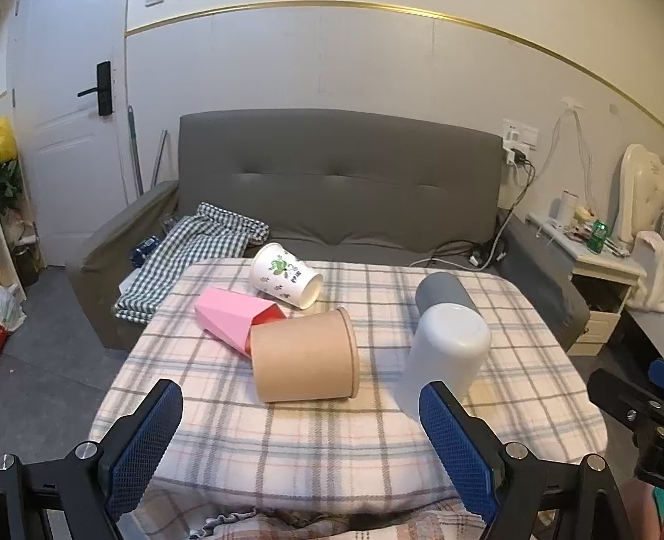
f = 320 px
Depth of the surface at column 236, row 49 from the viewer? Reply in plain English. Estimated at 36.5 in.
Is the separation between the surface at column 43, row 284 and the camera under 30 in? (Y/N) N
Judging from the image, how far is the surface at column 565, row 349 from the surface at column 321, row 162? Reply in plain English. Roughly 36.4 in.
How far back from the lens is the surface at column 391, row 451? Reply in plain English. I'd estimate 9.8 in.
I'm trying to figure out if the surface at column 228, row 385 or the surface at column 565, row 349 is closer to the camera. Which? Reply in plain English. The surface at column 228, row 385 is the nearer one.
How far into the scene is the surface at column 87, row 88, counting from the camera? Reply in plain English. Somewhere near 37.4 in.
